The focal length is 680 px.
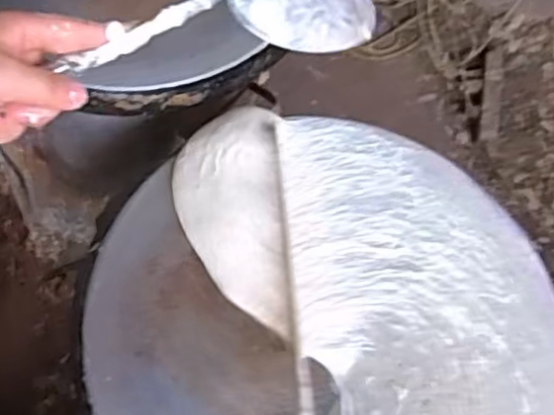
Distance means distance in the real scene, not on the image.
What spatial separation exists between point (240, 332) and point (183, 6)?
0.238 metres

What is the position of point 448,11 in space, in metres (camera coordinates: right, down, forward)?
(0.365, -0.435, 1.696)

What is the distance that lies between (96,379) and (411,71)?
1334 mm

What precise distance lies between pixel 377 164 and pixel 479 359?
0.567ft

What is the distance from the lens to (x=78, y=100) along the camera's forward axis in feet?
1.261

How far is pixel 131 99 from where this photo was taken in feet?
1.920

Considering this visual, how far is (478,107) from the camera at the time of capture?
1.607 m

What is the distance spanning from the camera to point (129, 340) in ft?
1.634

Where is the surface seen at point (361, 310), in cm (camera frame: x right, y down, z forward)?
(6.2, 8.0, 54.6)

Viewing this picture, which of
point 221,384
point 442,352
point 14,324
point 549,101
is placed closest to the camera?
point 221,384

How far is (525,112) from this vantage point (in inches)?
65.49

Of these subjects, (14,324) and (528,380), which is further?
(14,324)

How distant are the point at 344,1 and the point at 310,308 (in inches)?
8.59

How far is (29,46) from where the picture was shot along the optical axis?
368mm

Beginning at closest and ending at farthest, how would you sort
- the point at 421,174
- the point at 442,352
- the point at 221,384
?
the point at 221,384 < the point at 442,352 < the point at 421,174

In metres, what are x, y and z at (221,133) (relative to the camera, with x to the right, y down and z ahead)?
(-0.046, -0.059, 0.556)

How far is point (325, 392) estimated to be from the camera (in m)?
0.517

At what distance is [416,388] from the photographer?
538 mm

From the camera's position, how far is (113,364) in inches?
19.26

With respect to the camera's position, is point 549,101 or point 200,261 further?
point 549,101

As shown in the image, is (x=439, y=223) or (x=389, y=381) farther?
(x=439, y=223)

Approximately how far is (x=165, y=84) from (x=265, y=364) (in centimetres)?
25.2

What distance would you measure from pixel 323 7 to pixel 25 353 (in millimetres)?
1007
